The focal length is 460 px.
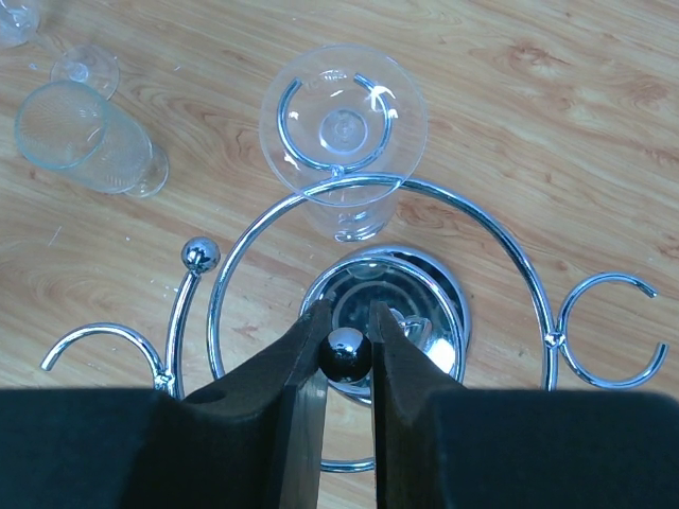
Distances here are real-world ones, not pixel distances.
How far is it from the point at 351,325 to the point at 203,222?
171 millimetres

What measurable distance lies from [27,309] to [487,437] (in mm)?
511

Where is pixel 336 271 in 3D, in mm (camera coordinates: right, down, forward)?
(-2, 16, 407)

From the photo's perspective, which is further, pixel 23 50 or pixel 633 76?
pixel 23 50

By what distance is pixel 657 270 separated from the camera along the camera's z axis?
1.305 feet

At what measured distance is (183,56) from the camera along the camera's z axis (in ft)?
1.507

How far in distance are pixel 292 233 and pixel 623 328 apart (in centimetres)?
31.4

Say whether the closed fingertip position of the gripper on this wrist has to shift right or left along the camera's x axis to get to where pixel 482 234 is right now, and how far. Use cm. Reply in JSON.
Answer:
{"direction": "right", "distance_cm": 12.9}

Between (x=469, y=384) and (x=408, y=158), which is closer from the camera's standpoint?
(x=408, y=158)

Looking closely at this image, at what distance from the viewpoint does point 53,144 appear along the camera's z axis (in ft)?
1.119

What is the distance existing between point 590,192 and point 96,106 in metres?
0.426

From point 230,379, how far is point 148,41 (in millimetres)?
478

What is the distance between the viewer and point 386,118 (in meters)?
0.187

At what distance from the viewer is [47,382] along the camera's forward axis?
0.432 m

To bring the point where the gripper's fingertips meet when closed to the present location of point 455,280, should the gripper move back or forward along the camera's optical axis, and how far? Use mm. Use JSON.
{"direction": "forward", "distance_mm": 254}

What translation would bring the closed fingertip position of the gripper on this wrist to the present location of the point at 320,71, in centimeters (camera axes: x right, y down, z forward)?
(-1.1, -9.4, 3.8)

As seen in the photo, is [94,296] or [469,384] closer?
[469,384]

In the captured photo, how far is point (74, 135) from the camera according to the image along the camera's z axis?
1.127ft

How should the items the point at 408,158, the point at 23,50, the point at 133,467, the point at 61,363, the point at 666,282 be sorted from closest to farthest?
the point at 133,467 < the point at 408,158 < the point at 666,282 < the point at 61,363 < the point at 23,50

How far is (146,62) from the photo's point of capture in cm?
46.2

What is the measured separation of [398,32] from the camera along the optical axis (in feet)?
1.457

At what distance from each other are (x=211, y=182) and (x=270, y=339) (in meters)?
0.159

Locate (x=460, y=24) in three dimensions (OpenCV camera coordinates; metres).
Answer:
(0.120, -0.227, 0.440)

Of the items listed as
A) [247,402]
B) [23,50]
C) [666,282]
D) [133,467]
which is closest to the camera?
[133,467]

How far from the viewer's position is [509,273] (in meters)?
0.409

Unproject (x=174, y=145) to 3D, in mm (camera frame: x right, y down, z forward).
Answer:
(-158, -105, 449)

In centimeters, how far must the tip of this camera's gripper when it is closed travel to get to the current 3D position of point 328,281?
26.0
